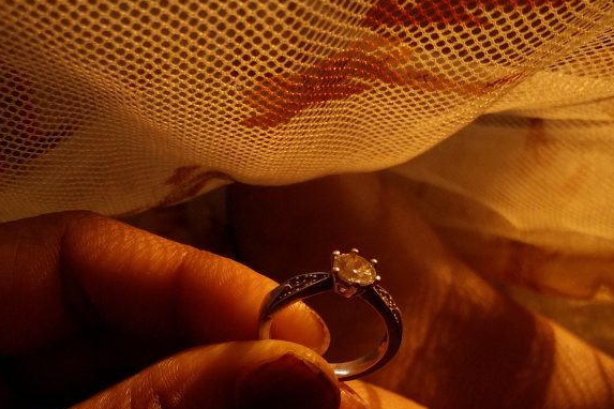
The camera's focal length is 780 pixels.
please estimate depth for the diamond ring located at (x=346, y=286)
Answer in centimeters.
10.9 centimeters
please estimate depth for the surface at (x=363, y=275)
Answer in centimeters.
11.0 centimeters
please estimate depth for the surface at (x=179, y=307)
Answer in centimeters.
12.5 centimeters
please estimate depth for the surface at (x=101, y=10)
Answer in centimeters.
8.4 centimeters
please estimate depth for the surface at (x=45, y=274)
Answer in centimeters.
12.5 centimeters
